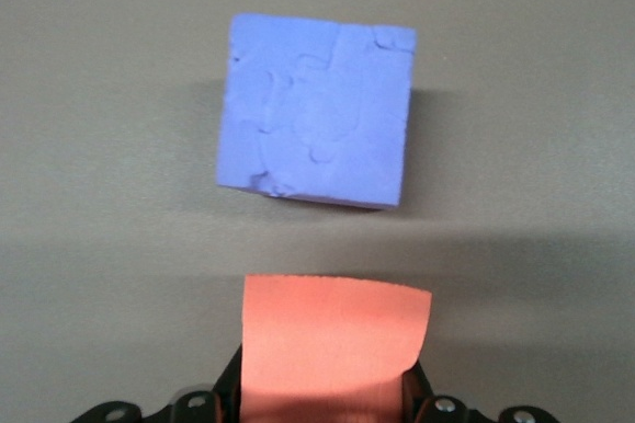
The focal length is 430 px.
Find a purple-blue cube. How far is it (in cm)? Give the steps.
Pixel: (318, 88)
Edges: (224, 101), (405, 119)
Span in the image = √((405 - 224)² + (119 - 101)²) = 182 px
True span ≈ 6.0 cm
Distance = focal length · true span / span in the image = 430 · 6.0 / 182 = 14.2 cm
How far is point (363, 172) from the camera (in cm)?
13.9
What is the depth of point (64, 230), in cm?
20.1
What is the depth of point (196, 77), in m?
0.200
